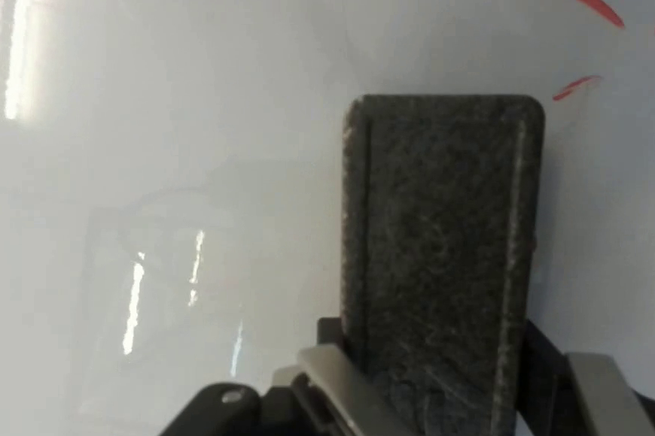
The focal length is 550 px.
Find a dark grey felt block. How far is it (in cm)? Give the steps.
Position in the image: (441, 151)
Endpoints: (342, 270), (527, 286)
Span in the image = √((527 - 342)² + (286 - 270)²) = 186 px
Physical span ≈ 4.9 cm
Distance from the camera = focal length · physical span / span in the image = 550 · 4.9 / 186 = 14.5 cm
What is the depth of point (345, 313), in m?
0.15
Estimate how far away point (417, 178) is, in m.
0.14
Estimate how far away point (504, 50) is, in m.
0.17
